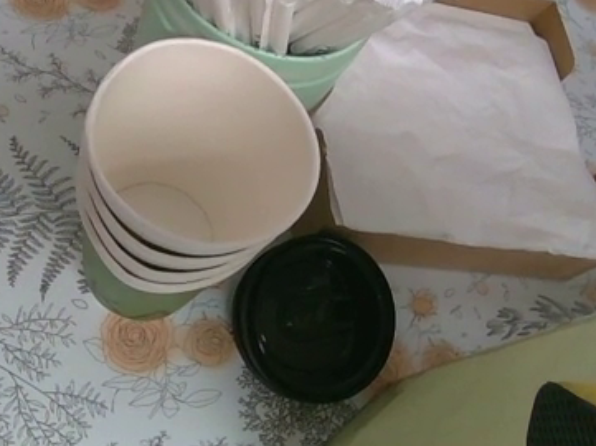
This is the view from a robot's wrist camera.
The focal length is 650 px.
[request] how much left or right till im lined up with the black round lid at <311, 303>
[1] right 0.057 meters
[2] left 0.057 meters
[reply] 1
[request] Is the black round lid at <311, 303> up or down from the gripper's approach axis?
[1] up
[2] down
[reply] 2
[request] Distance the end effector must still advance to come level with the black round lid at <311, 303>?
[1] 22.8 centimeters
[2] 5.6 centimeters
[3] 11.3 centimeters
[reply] 1
